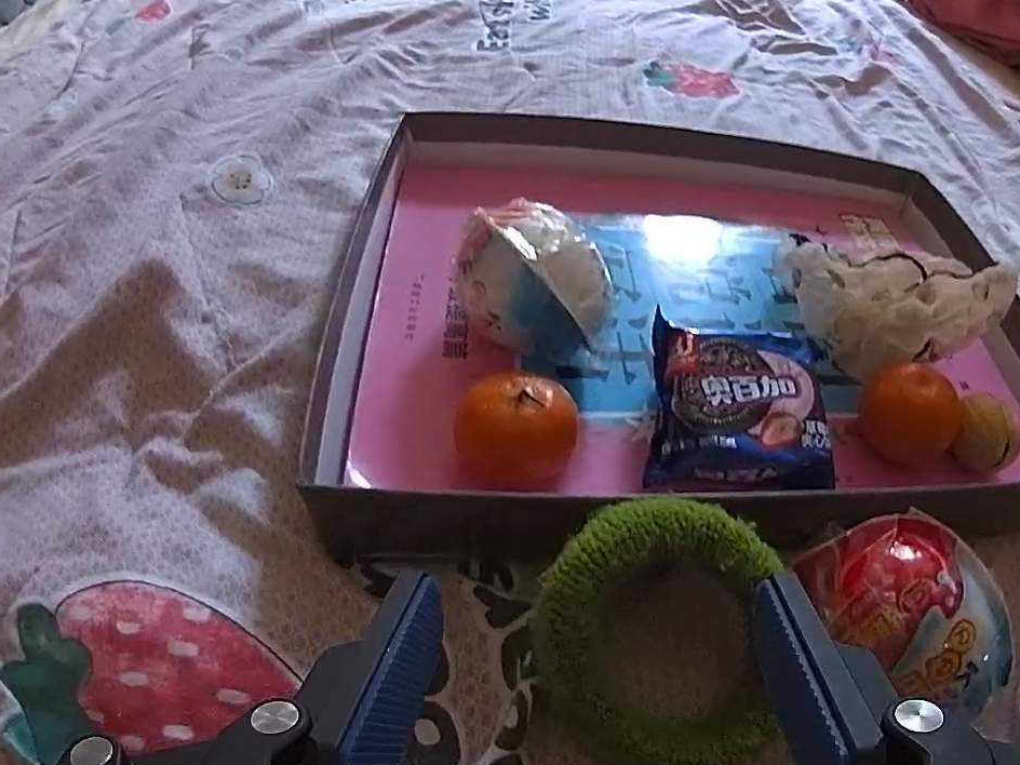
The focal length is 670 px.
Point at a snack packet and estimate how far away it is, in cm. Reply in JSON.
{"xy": [737, 406], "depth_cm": 21.4}
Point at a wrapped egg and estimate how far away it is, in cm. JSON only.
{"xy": [911, 613], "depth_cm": 15.4}
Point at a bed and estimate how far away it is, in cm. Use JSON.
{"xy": [129, 191], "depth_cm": 25.9}
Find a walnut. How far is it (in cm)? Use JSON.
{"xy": [989, 430], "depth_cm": 22.4}
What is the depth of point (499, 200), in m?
0.312
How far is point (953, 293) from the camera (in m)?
0.220
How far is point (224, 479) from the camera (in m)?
0.199
